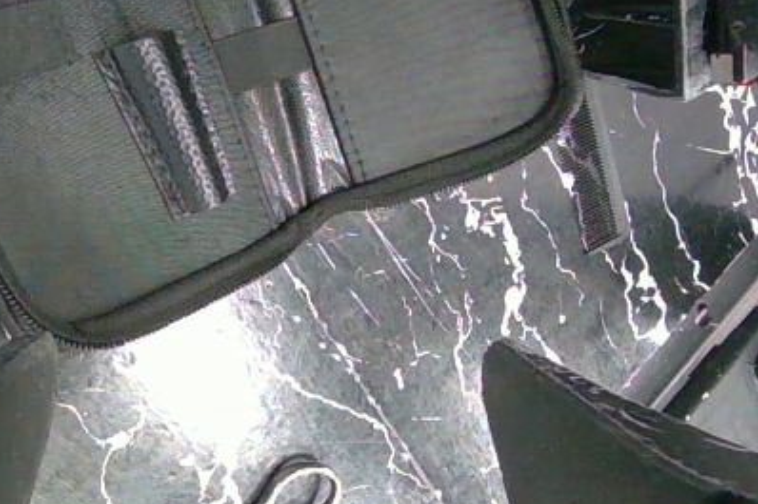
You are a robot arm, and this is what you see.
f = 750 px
Is the black case at column 174, row 31 left or right of the gripper, and by how much? No need to be exact.
=> left by 30 millimeters
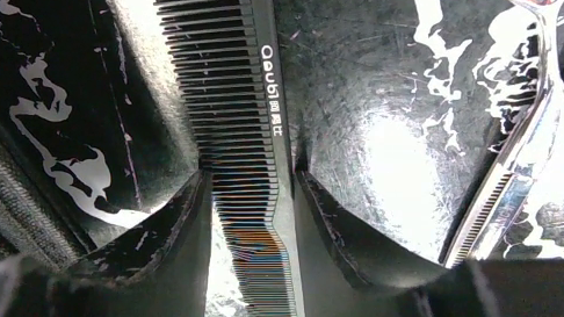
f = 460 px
Is the black comb at column 216, row 13 left or right of the gripper, and by how much? No need to be exact.
=> left by 9 millimeters
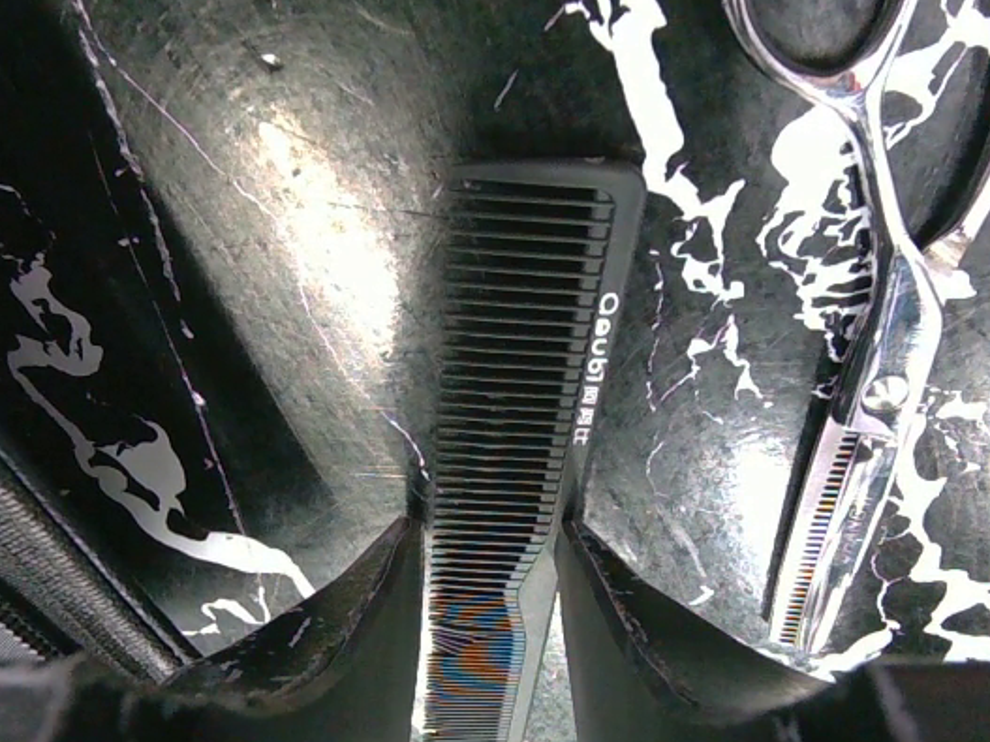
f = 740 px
Is the black comb at column 540, row 237 left or right of the gripper, and by how much? No need to be exact.
=> right by 9 millimeters
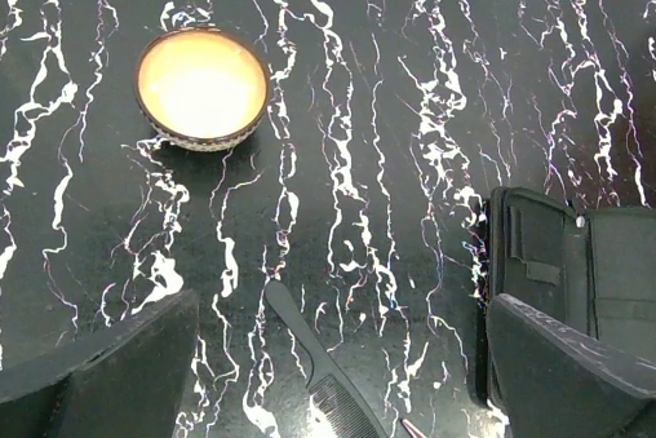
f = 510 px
Is the black comb at column 336, row 397 left or right of the gripper, and by how much? No need to be exact.
=> left by 9 millimeters
